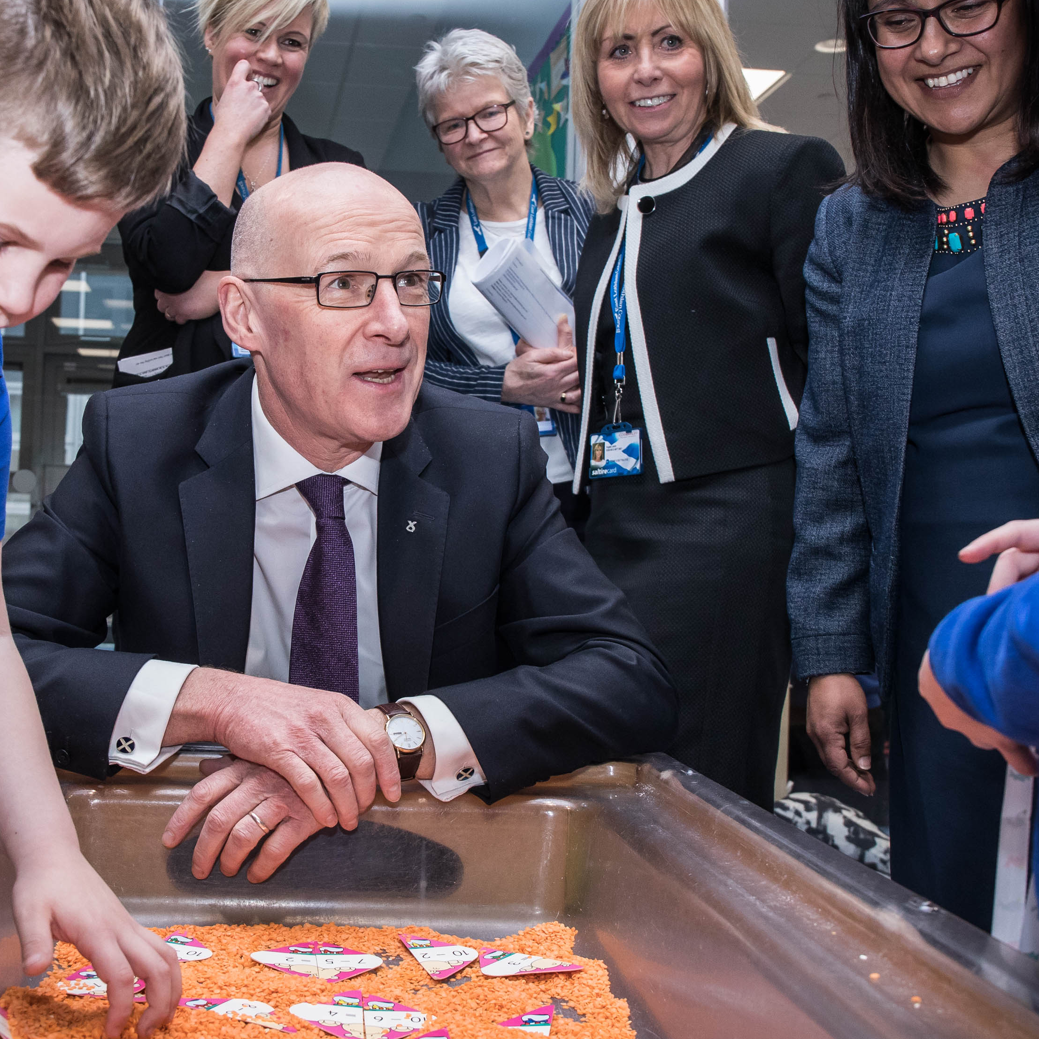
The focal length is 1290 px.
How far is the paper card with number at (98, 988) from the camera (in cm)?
100.9
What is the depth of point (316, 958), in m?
1.08
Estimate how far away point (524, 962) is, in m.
1.06
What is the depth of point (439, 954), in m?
1.08
